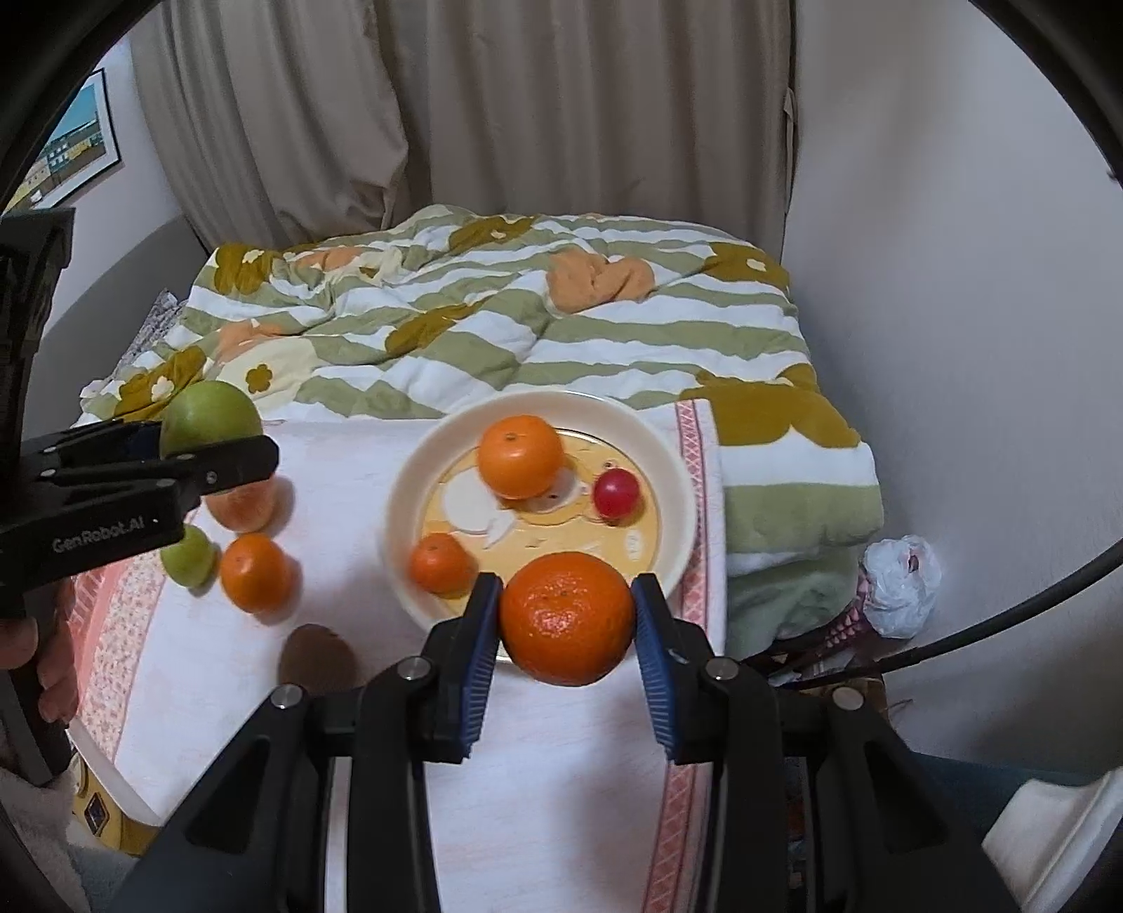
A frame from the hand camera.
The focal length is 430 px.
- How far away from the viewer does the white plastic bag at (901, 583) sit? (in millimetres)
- Roughly 483 mm
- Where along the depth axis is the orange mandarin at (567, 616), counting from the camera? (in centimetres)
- Roughly 10.0 cm
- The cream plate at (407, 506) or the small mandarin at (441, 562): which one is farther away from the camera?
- The cream plate
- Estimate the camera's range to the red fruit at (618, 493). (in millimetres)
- Roughly 270 mm
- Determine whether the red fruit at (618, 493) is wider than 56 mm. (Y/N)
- N
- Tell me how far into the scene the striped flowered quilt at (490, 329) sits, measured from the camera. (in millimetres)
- Roughly 678 mm
